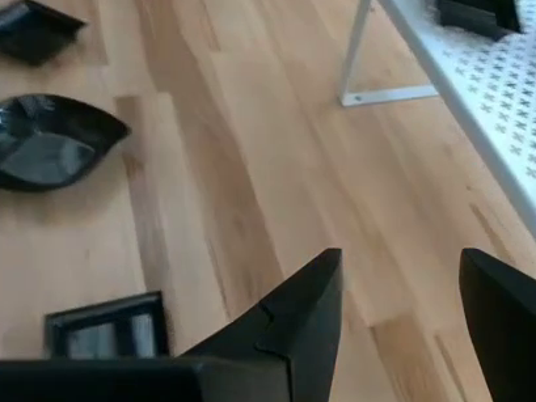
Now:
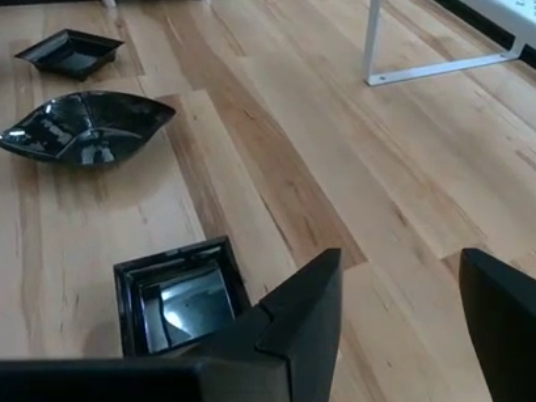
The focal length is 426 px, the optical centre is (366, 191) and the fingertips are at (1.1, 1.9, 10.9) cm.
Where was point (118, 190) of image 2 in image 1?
[63, 212]
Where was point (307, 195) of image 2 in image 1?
[252, 238]
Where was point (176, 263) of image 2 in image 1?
[108, 313]
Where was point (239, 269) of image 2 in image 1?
[171, 323]
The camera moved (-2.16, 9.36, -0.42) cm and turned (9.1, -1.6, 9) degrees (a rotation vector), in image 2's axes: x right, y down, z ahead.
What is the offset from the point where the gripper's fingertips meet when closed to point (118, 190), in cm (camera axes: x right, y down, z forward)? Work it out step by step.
In image 1: (63, 212)
Lens distortion: small
Without the rotation = (63, 212) rotated by (-9.1, 1.6, -9) degrees = (84, 327)
Parallax in y = 327 - 190 = 137 px
Pixels from centre = 327 - 191 = 136 px
Depth = (focal length × move down - pixels from centre × move ahead) / parallax = (426 × 9.36 - 136 × (-0.42)) / 137 = (3987.36 - (-57.12)) / 137 = 4044.48 / 137 = 29.5 cm
Right of the camera ≈ -17.3 cm
Down from the camera ≈ -0.1 cm
Offset = (right, down, depth) - fingertips = (-17.3, -0.1, 29.5) - (1.1, 1.9, 10.9) = (-18.4, -2.0, 18.6) cm
Between the fingers? no
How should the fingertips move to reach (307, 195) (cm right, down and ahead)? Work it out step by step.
In image 1: (252, 238)
Lens distortion: small
Without the rotation = (252, 238) rotated by (-9.1, 1.6, -9) degrees = (275, 325)
Parallax in y = 325 - 195 = 130 px
Pixels from centre = 325 - 191 = 134 px
Depth = (focal length × move down - pixels from centre × move ahead) / parallax = (426 × 9.36 - 134 × (-0.42)) / 130 = (3987.36 - (-56.28)) / 130 = 4043.64 / 130 = 31.1 cm
Right of the camera = (x - centre x) × depth / focal length = (307 - 366) × 31.1 / 426 = -4.3 cm
Down from the camera = (y - centre y) × depth / focal length = (195 - 191) × 31.1 / 426 = 0.3 cm
Offset = (right, down, depth) - fingertips = (-4.3, 0.3, 31.1) - (1.1, 1.9, 10.9) = (-5.4, -1.6, 20.2) cm
Between the fingers? no
